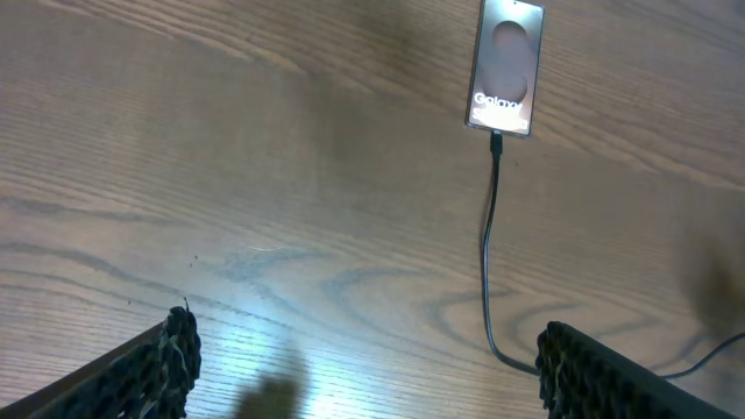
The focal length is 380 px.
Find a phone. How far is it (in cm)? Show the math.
Location: (510, 25)
Opposite edges: (474, 62), (536, 70)
Size in the image = sqrt((536 - 474)**2 + (70 - 62)**2) = 63 px
Physical size ~ 7.6 cm
Distance from the camera = focal length * physical size / size in the image = 380 * 7.6 / 63 = 45.8 cm
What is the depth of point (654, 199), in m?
0.467
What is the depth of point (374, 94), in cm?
41.7
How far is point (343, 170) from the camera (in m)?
0.406
